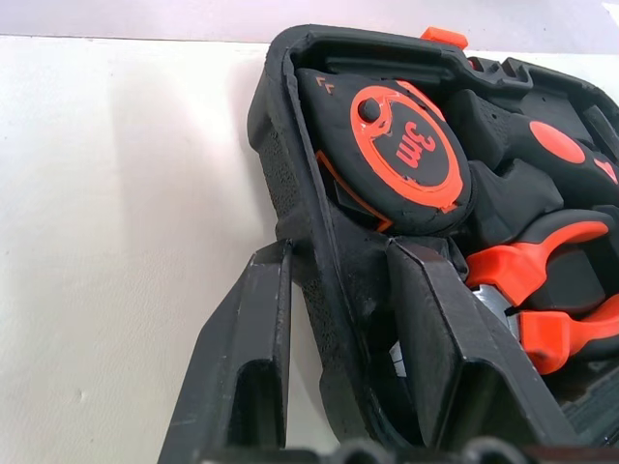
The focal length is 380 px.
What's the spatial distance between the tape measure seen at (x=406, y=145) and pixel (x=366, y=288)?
Roughly 4.5 cm

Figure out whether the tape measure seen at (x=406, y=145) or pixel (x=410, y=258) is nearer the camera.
Pixel (x=410, y=258)

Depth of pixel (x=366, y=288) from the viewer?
Roughly 9.1 cm

